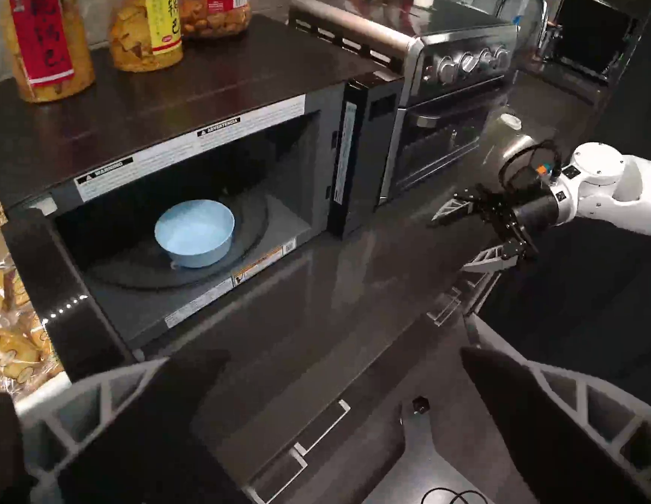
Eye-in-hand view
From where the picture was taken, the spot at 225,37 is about 560 millimetres away.
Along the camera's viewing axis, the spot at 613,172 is 450 millimetres out.
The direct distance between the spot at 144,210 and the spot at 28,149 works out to 311 millimetres.
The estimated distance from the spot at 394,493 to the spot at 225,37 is 1276 millimetres.
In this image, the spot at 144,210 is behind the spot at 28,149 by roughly 309 millimetres.
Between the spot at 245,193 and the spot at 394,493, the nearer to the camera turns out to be the spot at 245,193.
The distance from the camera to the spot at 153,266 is 558 millimetres.
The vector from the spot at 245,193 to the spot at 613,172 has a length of 601 millimetres.
